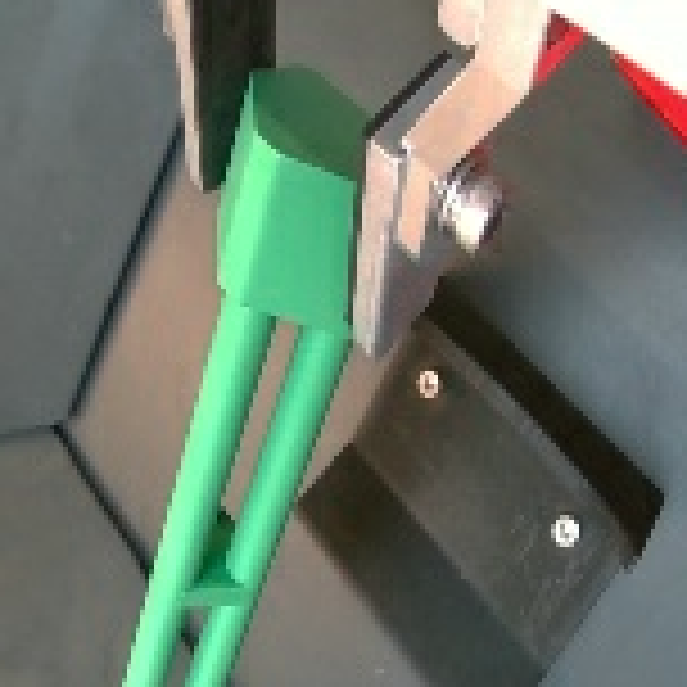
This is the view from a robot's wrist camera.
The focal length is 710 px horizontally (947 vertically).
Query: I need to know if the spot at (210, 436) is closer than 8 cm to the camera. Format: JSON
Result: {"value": false}
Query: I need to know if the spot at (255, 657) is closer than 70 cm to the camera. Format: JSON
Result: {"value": true}
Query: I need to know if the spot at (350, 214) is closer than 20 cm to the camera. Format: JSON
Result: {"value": true}
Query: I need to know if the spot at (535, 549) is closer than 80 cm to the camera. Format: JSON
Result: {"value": true}
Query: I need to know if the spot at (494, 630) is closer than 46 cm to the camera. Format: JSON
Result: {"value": true}
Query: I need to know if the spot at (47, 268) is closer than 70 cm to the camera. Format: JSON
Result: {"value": true}
